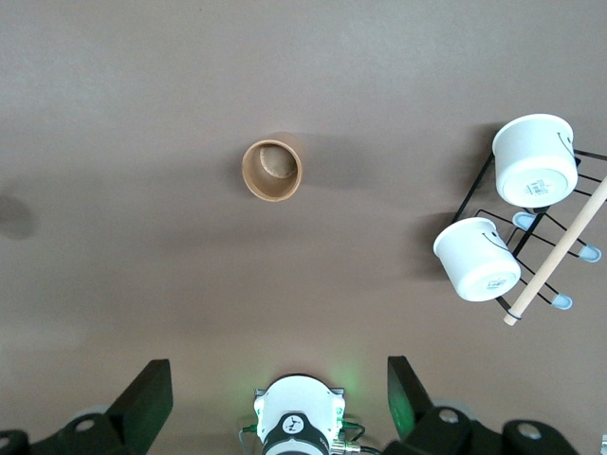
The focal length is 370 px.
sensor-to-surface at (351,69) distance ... 54.7 cm
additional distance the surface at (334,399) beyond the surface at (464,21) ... 22.4 cm
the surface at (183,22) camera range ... 53.4 cm
